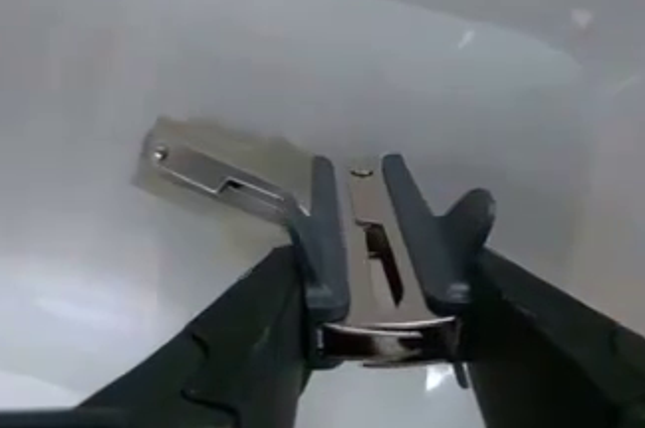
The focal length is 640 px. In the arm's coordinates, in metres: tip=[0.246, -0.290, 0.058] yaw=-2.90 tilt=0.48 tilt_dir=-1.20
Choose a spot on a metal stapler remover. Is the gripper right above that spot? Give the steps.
Metal stapler remover: pixel (366, 302)
Going straight down, the gripper lands at: (393, 269)
Error right in the image: about -0.004 m
Error up in the image: about -0.004 m
Image right, in the arm's axes = (cos(yaw), sin(yaw)) = (cos(-2.90), sin(-2.90)) = (-0.971, -0.239)
Image up, in the arm's axes = (-sin(yaw), cos(yaw)) = (0.239, -0.971)
Move = error right * image right + error up * image up = -0.004 * (-0.971, -0.239) + (-0.004) * (0.239, -0.971) = (0.003, 0.005) m
Target = tip + move = (0.246, -0.290) + (0.003, 0.005) = (0.249, -0.285) m
Length of the move = sqrt(0.003^2 + 0.005^2) = 0.006 m
Lined up (within 0.02 m)? 0.006 < 0.02, so yes
